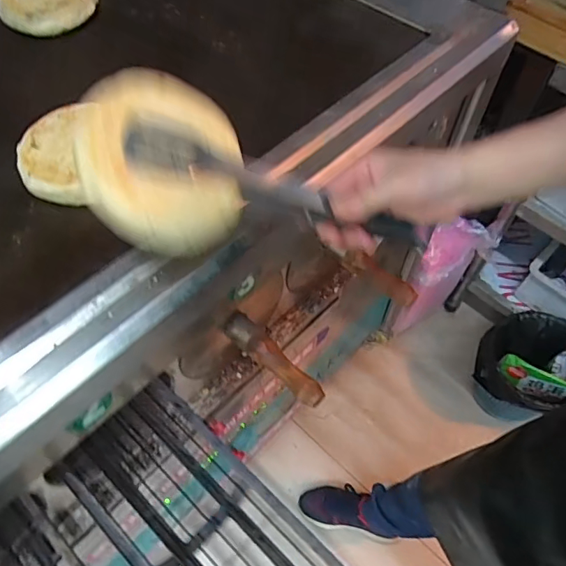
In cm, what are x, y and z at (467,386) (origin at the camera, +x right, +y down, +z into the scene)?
(51.3, 29.1, 135.1)

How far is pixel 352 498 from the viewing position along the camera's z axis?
115.3 cm

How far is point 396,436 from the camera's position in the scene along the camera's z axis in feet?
4.148

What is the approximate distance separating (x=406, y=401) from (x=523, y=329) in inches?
14.28

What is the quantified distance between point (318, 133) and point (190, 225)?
24.0cm

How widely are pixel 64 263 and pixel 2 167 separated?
15.4 centimetres

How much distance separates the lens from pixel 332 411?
4.284 ft

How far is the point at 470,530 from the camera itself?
2.389ft

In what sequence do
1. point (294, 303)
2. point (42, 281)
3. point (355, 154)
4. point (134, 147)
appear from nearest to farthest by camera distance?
point (134, 147) < point (42, 281) < point (355, 154) < point (294, 303)

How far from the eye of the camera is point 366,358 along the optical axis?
141.8 cm

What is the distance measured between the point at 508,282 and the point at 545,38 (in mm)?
678

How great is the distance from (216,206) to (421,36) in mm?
423

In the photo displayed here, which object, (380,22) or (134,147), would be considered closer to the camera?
(134,147)

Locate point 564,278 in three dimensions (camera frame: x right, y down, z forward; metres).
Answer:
(0.737, -0.009, 1.288)

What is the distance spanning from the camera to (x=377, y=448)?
1244 millimetres

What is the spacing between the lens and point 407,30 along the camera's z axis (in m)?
0.633

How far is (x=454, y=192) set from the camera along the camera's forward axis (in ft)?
1.336

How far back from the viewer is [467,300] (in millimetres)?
1500

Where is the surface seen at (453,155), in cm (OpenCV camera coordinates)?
(13.8, -10.2, 39.9)

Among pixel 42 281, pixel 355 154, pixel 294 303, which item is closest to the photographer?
pixel 42 281

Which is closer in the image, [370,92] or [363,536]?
[370,92]

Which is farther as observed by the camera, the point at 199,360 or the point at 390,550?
the point at 390,550

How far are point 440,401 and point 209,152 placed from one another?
117.4 cm
